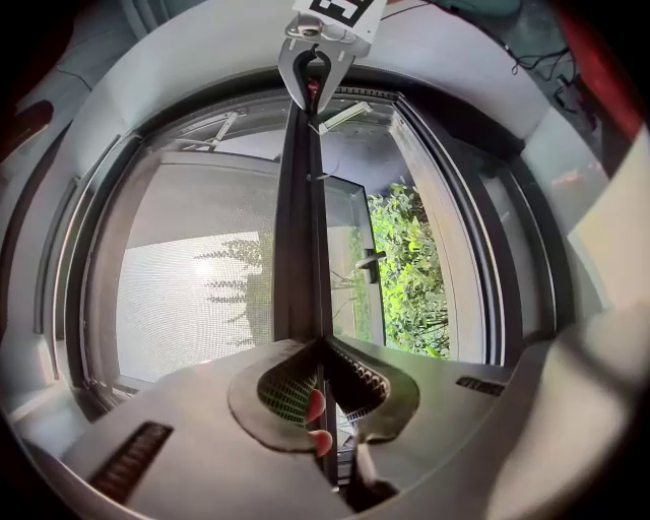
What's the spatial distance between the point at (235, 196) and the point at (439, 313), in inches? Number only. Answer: 27
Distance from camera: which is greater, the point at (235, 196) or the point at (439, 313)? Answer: point at (235, 196)
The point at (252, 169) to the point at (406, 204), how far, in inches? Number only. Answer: 22
